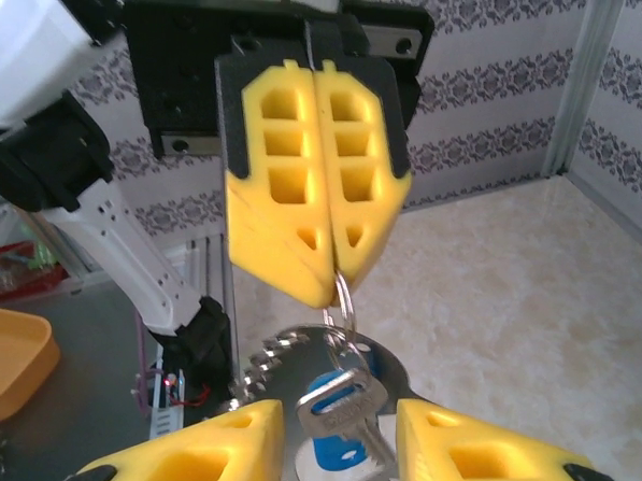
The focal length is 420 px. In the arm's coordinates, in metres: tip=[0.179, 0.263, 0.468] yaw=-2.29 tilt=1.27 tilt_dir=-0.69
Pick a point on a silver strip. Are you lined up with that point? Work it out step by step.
Silver strip: at (396, 43)
Spot straight below the gripper: below the picture
Offset right in the picture ≈ 0.025 m
Offset up in the picture ≈ 0.122 m
Picture right, in the arm's axes = (cos(yaw), sin(yaw)) = (cos(-2.29), sin(-2.29)) = (-0.659, -0.752)
Picture up, in the arm's axes = (-sin(yaw), cos(yaw)) = (0.752, -0.659)
Move = offset right × picture right + offset up × picture up = 0.025 × (-0.659, -0.752) + 0.122 × (0.752, -0.659) = (0.075, -0.099) m
New position = tip + move = (0.179, 0.263) + (0.075, -0.099) = (0.254, 0.164) m
Length of the move = √(0.075² + (-0.099)²) = 0.124 m
Lined up (within 0.02 m)? 0.124 ≥ 0.02, so no
